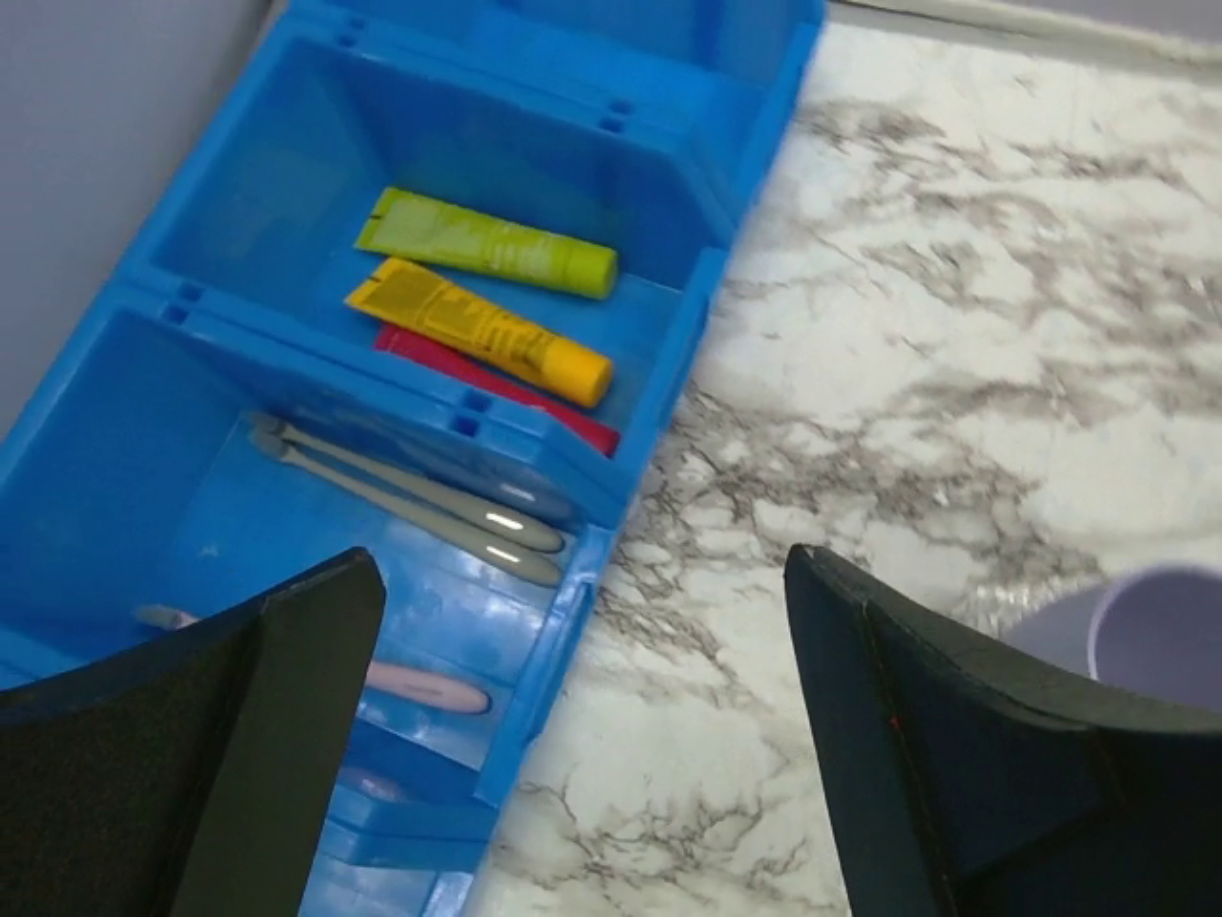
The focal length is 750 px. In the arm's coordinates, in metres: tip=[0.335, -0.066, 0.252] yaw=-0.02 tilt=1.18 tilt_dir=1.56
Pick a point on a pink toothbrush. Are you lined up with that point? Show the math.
Pink toothbrush: at (443, 692)
Going straight down, the gripper lands at: (610, 646)
Gap right in the image ≈ -0.081 m
Gap up in the image ≈ -0.022 m
Image right, in the arm's axes = (cos(yaw), sin(yaw)) = (cos(-0.02), sin(-0.02)) = (1.000, -0.020)
Image up, in the arm's axes = (-sin(yaw), cos(yaw)) = (0.020, 1.000)
Move = gap right · image right + gap up · image up = -0.081 · (1.000, -0.020) + (-0.022) · (0.020, 1.000) = (-0.081, -0.020) m
Target = tip + move = (0.335, -0.066) + (-0.081, -0.020) = (0.254, -0.086) m
Length of the move = √((-0.081)² + (-0.020)²) = 0.083 m
Lined up (within 0.02 m)? 0.083 ≥ 0.02, so no
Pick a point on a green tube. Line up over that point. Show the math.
Green tube: at (413, 228)
Going straight down, the gripper lands at: (610, 646)
Gap right in the image ≈ -0.113 m
Gap up in the image ≈ 0.234 m
Image right, in the arm's axes = (cos(yaw), sin(yaw)) = (cos(-0.02), sin(-0.02)) = (1.000, -0.020)
Image up, in the arm's axes = (-sin(yaw), cos(yaw)) = (0.020, 1.000)
Move = gap right · image right + gap up · image up = -0.113 · (1.000, -0.020) + 0.234 · (0.020, 1.000) = (-0.108, 0.236) m
Target = tip + move = (0.335, -0.066) + (-0.108, 0.236) = (0.227, 0.170) m
Length of the move = √((-0.108)² + 0.236²) = 0.260 m
Lined up to begin with (within 0.02 m)? 0.260 ≥ 0.02, so no
